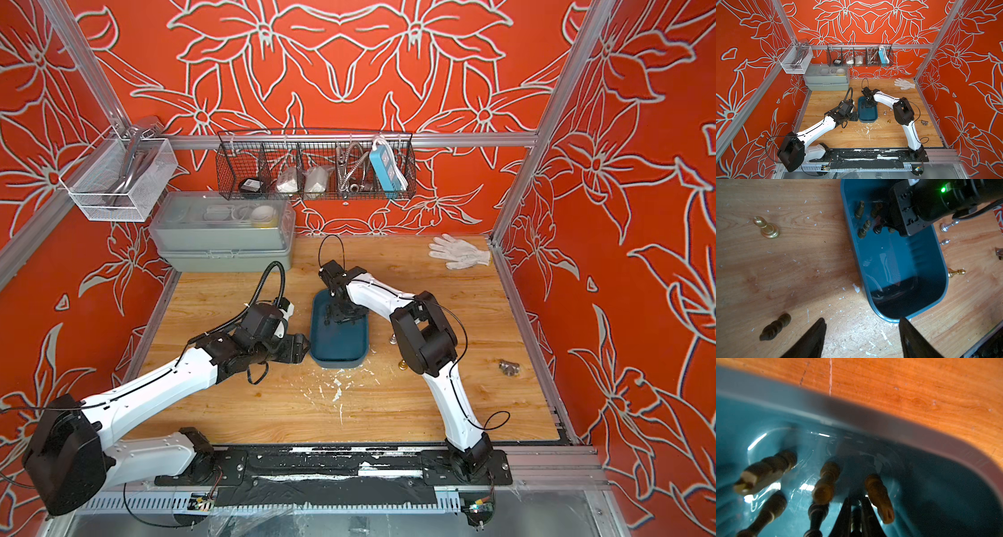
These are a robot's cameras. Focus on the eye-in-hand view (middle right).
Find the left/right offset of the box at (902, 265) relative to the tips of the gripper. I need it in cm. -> Right: 10 cm
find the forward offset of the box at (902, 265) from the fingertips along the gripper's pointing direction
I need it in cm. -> 15 cm
